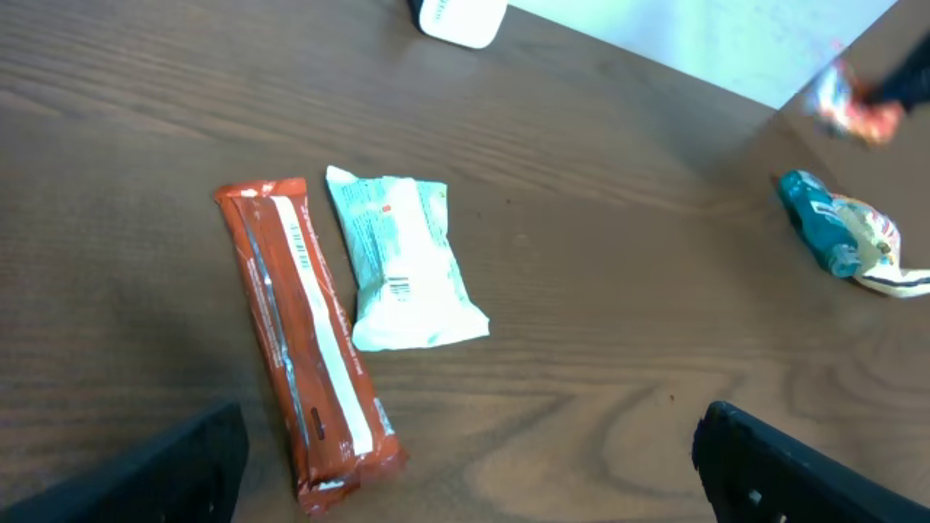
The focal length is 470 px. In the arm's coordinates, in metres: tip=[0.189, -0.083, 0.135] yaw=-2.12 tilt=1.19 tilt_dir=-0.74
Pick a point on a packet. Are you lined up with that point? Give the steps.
Packet: pixel (346, 451)
Going straight down, the gripper lands: below the picture
Error right in the picture ≈ 0.006 m
Error up in the picture ≈ 0.033 m
Picture right, in the arm's axes = (cos(yaw), sin(yaw)) = (cos(-2.12), sin(-2.12)) = (-0.522, -0.853)
Picture up, in the arm's axes = (-sin(yaw), cos(yaw)) = (0.853, -0.522)
Move = error right × picture right + error up × picture up = 0.006 × (-0.522, -0.853) + 0.033 × (0.853, -0.522) = (0.025, -0.022) m
Target = tip + move = (0.189, -0.083) + (0.025, -0.022) = (0.214, -0.105) m
Length of the move = √(0.025² + (-0.022)²) = 0.033 m
Lined up (within 0.02 m)? 0.033 ≥ 0.02, so no
